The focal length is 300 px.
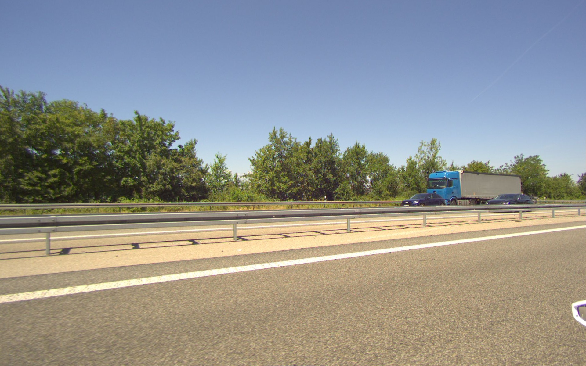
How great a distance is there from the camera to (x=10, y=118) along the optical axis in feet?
70.2

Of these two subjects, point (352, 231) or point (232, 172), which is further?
point (232, 172)

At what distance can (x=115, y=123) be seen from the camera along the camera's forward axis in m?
27.5

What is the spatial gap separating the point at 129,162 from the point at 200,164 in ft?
23.8

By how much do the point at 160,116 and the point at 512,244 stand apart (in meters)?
27.8

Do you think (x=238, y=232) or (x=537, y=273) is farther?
(x=238, y=232)

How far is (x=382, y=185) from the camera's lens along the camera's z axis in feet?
133

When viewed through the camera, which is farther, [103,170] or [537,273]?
[103,170]

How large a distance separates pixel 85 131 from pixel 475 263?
29905 millimetres

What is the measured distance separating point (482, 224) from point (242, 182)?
95.2 feet

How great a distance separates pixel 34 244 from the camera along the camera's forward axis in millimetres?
6770

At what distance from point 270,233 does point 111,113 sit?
24.5m

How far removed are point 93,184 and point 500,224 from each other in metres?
29.3

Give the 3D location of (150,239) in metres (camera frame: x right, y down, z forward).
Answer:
(-3.63, 1.31, 7.52)

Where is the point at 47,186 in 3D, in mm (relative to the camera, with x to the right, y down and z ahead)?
(-18248, 109, 22130)

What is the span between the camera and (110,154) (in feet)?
86.2

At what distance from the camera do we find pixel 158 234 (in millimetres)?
8447

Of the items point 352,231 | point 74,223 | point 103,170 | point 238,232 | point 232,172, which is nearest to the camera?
point 74,223

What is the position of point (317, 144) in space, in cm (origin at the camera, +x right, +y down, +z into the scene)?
(285, -505, 3890)

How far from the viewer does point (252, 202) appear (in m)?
29.8

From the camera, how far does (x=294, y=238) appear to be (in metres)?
7.99

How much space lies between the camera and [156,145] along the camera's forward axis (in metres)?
27.0

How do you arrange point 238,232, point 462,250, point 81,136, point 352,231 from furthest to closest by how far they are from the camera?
point 81,136 > point 352,231 > point 238,232 > point 462,250
